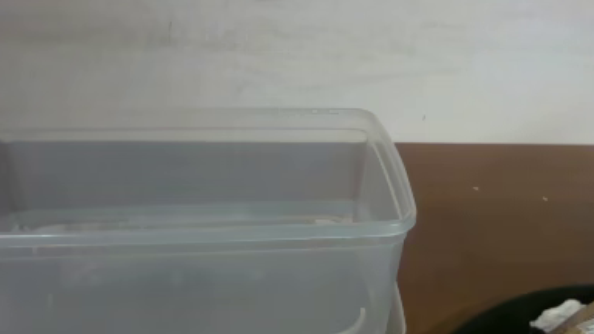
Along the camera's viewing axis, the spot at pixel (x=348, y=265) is 11.1 in out.
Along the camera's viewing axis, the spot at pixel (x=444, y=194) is 20.0 in out.
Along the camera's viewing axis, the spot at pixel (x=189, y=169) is 17.9 in out.
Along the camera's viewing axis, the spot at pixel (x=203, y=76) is 23.9 in out.
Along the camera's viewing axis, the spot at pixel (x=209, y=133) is 17.4 in out.
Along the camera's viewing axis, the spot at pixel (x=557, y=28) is 22.3 in out.
